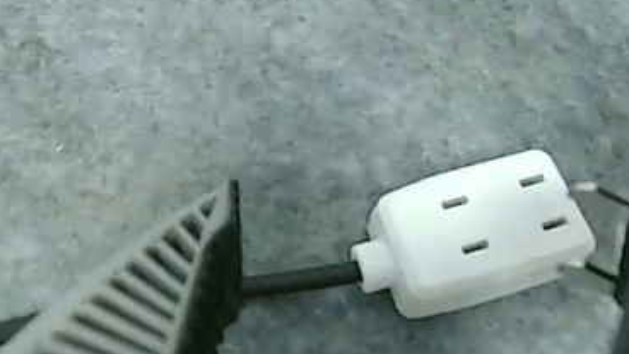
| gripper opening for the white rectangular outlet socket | 2.8 cm |
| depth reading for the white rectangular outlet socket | 15.7 cm |
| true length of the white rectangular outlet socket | 4.7 cm |
